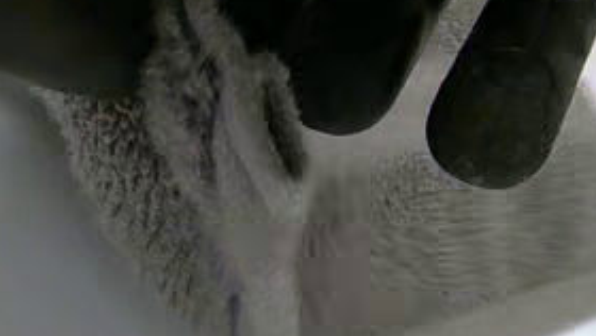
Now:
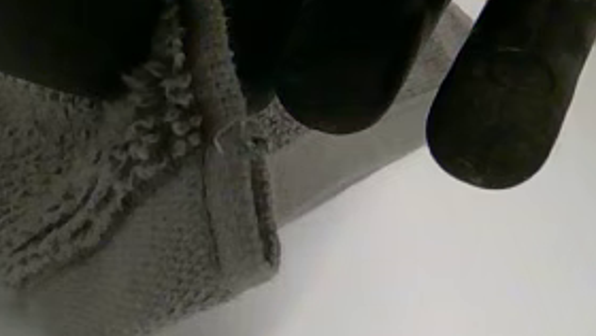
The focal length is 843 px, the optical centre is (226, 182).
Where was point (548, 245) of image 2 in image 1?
out of view
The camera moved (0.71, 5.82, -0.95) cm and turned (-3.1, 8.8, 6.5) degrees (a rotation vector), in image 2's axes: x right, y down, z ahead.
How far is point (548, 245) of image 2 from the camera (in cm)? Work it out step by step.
Match in image 1: out of view, so can't triangulate
Depth by eye: about 35.8 cm
